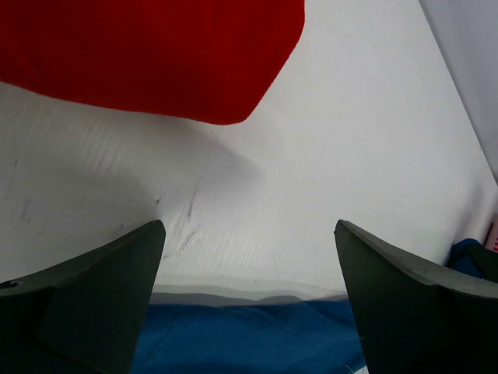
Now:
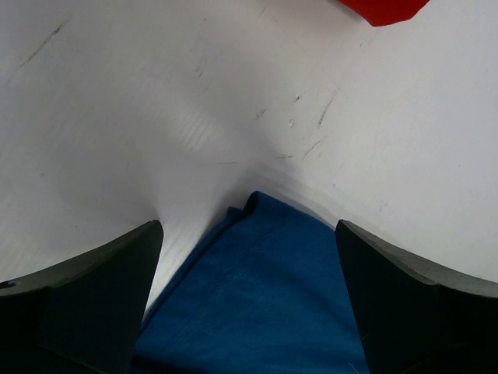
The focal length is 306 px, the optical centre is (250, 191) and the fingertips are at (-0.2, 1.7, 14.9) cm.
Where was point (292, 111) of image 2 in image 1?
[155, 214]
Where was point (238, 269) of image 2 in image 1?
out of view
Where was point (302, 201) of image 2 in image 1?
[192, 290]
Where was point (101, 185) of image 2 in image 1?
out of view
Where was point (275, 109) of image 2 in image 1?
[135, 219]
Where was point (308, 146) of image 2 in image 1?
[183, 239]
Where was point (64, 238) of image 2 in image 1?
out of view
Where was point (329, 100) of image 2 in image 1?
[193, 191]
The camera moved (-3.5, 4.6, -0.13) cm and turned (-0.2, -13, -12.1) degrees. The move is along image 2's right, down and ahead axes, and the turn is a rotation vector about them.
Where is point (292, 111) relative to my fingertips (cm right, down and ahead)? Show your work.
Same point in image 1: (155, 214)
Lens distortion: small
With the camera's turn undone = (155, 214) rotated by (0.2, 13, 12.1) degrees = (224, 200)
Disparity in y = 200 - 111 = 89 px
Pixels from centre = 200 - 191 = 9 px
Depth = (focal length × move down - pixels from centre × move ahead) / disparity = (306 × 4.6 - 9 × (-0.13)) / 89 = (1407.6 - (-1.17)) / 89 = 1408.77 / 89 = 15.8 cm
Right of the camera = (x - centre x) × depth / focal length = (292 - 250) × 15.8 / 306 = 2.2 cm
Down from the camera = (y - centre y) × depth / focal length = (111 - 191) × 15.8 / 306 = -4.1 cm
Offset = (right, down, depth) - fingertips = (2.2, -4.1, 15.8) - (-0.2, 1.7, 14.9) = (2.4, -5.8, 0.9) cm
Would closing now pinch that exact spot? no
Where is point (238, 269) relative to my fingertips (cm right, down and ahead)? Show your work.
Same point in image 1: out of view, so can't triangulate
Depth ≈ 17.5 cm
Right of the camera = (x - centre x) × depth / focal length = (238 - 250) × 17.5 / 306 = -0.7 cm
Down from the camera = (y - centre y) × depth / focal length = (269 - 191) × 17.5 / 306 = 4.5 cm
Offset = (right, down, depth) - fingertips = (-0.7, 4.5, 17.5) - (-0.2, 1.7, 14.9) = (-0.5, 2.8, 2.6) cm
Would closing now pinch that exact spot? no
